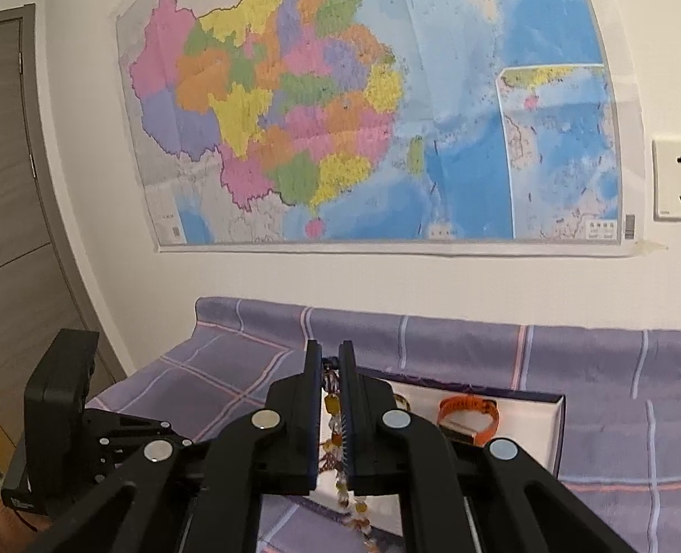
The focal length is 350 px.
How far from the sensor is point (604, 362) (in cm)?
32.7

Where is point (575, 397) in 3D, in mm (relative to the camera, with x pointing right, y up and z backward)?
(267, -140, -311)

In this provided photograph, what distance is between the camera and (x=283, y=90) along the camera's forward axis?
0.432 metres

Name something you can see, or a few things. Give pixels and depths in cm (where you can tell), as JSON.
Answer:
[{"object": "necklace", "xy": [362, 524]}, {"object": "tray", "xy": [553, 422], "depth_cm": 29.3}, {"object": "map", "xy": [381, 98], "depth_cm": 37.2}]

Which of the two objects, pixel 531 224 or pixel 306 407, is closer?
pixel 306 407

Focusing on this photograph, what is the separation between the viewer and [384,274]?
0.483 m

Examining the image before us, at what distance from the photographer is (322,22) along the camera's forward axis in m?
0.359

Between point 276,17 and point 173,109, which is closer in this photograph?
point 276,17

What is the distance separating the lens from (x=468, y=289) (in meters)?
0.426

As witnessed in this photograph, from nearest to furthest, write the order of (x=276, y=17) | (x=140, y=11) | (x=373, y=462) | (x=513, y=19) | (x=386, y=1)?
(x=373, y=462)
(x=513, y=19)
(x=386, y=1)
(x=276, y=17)
(x=140, y=11)

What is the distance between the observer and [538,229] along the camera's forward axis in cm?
34.6

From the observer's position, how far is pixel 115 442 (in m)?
0.188

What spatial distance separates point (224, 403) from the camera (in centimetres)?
44.1

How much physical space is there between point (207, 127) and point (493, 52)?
47.4cm

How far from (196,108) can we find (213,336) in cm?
43.0

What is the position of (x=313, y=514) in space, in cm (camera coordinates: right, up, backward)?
(-2.3, -22.4, -27.0)

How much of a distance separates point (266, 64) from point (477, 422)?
53.7 centimetres

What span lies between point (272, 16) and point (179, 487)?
533 mm
